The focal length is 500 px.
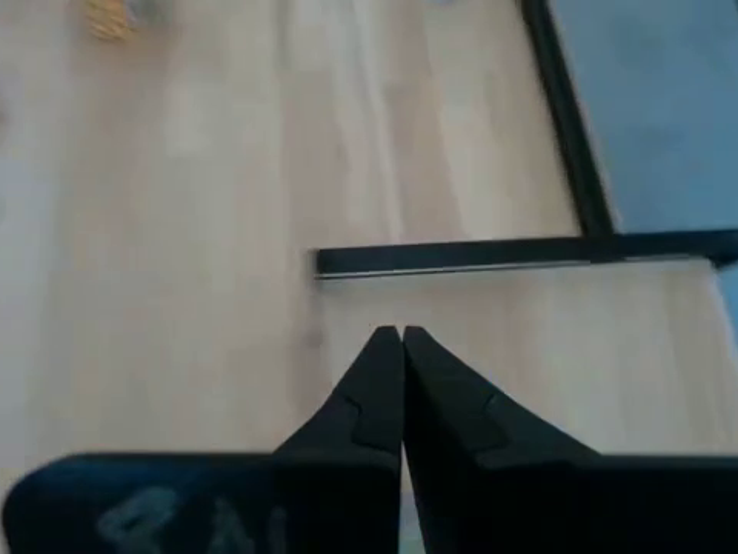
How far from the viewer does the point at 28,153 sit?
411mm

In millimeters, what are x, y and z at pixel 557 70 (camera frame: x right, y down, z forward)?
(172, -190, 462)

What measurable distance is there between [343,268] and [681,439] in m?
0.167

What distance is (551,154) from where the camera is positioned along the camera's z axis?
0.445 m

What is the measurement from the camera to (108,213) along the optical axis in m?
0.398

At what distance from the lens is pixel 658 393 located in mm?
231

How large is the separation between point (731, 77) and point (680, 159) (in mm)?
374

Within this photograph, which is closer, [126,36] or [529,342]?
[529,342]

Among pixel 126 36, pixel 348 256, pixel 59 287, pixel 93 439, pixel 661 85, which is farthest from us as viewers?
pixel 661 85

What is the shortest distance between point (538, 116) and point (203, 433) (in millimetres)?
390

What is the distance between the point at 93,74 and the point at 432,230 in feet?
1.123

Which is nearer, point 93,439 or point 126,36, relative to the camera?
point 93,439

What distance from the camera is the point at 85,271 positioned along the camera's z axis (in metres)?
0.381

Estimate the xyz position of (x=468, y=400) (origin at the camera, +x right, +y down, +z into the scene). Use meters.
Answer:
(0.014, 0.018, 0.073)

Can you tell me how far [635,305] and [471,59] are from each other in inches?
12.64

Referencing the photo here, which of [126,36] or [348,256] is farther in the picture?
[126,36]

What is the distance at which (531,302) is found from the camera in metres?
0.242

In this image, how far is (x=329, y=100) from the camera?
1.476ft

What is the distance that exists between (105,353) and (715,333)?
38.2 cm

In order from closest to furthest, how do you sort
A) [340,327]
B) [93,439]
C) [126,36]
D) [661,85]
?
[340,327] < [93,439] < [126,36] < [661,85]

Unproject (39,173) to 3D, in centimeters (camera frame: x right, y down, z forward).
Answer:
(-28.1, -8.8, 40.5)

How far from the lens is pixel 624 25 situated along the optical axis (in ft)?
5.366

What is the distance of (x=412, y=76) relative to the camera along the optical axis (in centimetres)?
46.5
